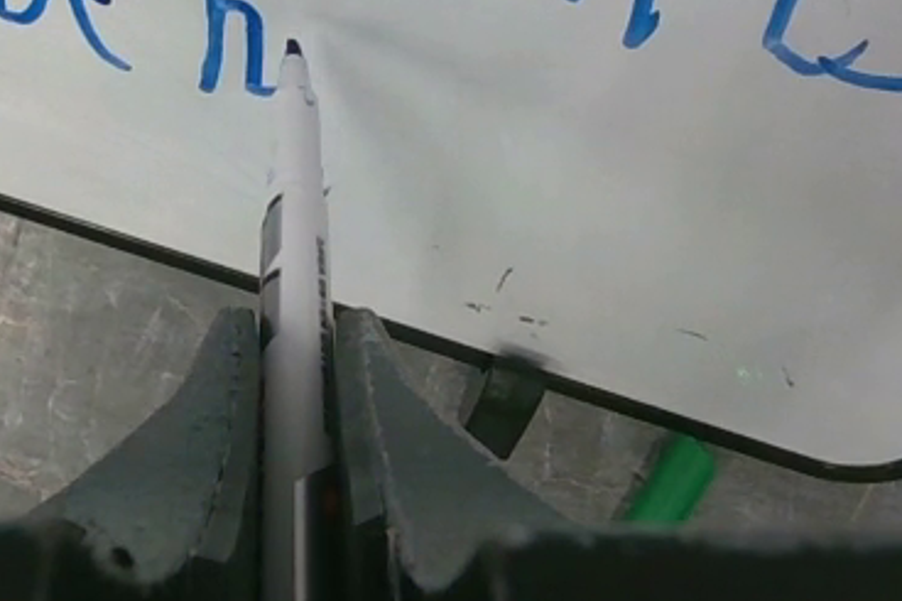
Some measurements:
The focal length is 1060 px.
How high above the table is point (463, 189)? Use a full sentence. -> Measured up from the table, point (463, 189) is at 5.9 cm.
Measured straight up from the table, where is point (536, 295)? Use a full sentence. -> Measured up from the table, point (536, 295) is at 4.3 cm.
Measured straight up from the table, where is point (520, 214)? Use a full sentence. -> Measured up from the table, point (520, 214) is at 5.9 cm.
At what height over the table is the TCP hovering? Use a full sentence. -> To bring its tips level with the table, the hand must descend 11.9 cm.
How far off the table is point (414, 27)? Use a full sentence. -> Measured up from the table, point (414, 27) is at 8.3 cm.
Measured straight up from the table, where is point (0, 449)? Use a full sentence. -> Relative to the table, the height of point (0, 449) is 0.0 cm.
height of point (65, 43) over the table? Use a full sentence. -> Relative to the table, the height of point (65, 43) is 6.2 cm.
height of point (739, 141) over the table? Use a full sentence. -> Measured up from the table, point (739, 141) is at 8.3 cm.
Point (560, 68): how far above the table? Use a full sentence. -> Measured up from the table, point (560, 68) is at 8.5 cm.
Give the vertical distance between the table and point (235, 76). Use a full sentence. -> Point (235, 76) is 6.5 cm above the table.
